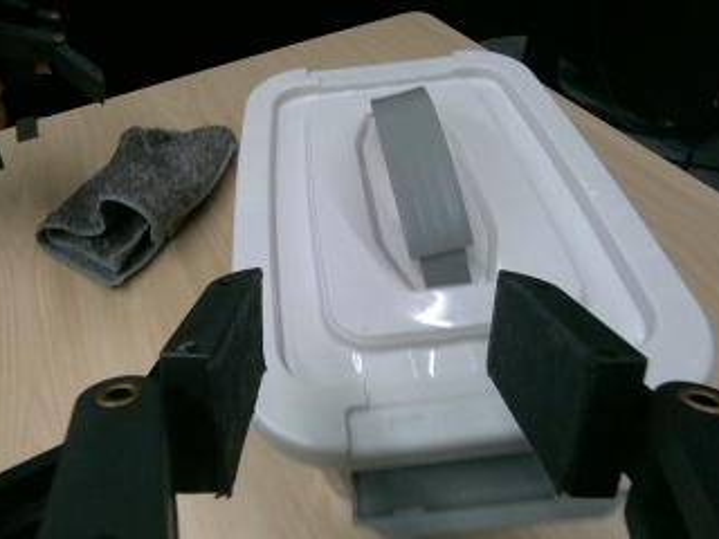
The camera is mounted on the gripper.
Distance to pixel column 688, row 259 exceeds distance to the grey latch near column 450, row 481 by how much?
Behind the grey latch near column 450, row 481, at a greater camera distance, sits pixel column 688, row 259, by 20.4 cm.

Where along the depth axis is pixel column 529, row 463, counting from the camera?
In camera coordinates, pixel column 529, row 463 has a depth of 17.0 cm.

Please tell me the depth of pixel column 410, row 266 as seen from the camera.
From the lens, pixel column 410, row 266 is about 19.6 cm away.

